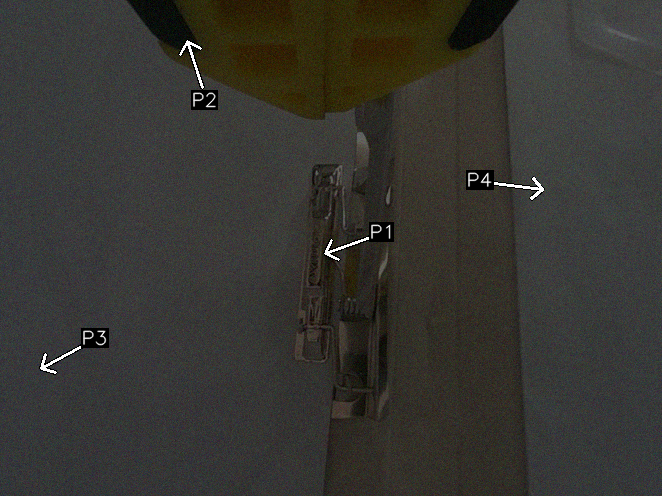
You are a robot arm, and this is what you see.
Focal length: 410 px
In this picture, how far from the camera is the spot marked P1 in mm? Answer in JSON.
{"value_mm": 140}
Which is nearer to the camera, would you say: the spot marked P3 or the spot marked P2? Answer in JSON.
{"value": "spot marked P2"}
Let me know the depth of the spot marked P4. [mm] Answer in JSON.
{"value_mm": 137}
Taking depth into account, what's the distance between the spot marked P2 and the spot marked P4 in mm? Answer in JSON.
{"value_mm": 122}
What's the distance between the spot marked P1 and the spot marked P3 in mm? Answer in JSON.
{"value_mm": 113}
